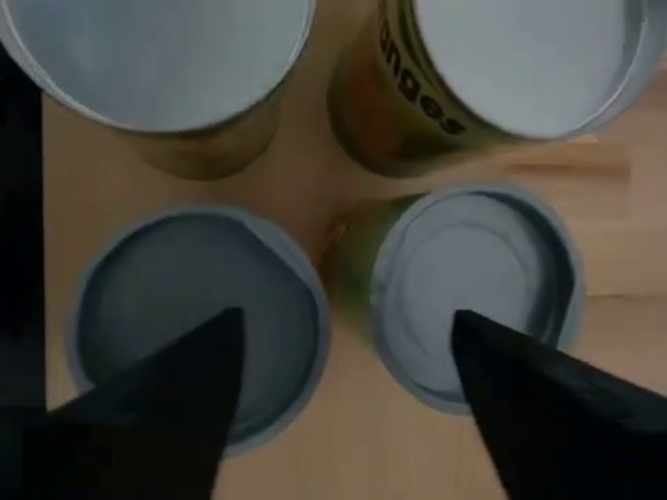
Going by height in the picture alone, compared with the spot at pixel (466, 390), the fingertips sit higher.
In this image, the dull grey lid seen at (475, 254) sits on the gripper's right.
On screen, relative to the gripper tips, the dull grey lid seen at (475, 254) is higher.
